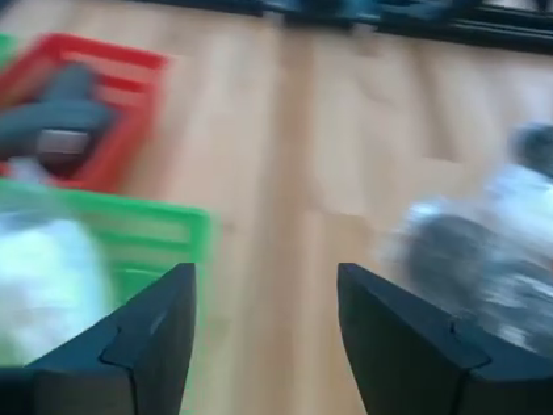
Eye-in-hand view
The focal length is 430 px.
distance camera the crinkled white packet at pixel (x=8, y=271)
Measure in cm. 18 cm
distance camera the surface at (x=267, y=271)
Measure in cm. 29 cm
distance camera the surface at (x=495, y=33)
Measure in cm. 52 cm
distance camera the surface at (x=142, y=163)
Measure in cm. 34 cm
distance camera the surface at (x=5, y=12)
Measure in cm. 45 cm
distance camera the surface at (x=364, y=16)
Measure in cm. 50 cm
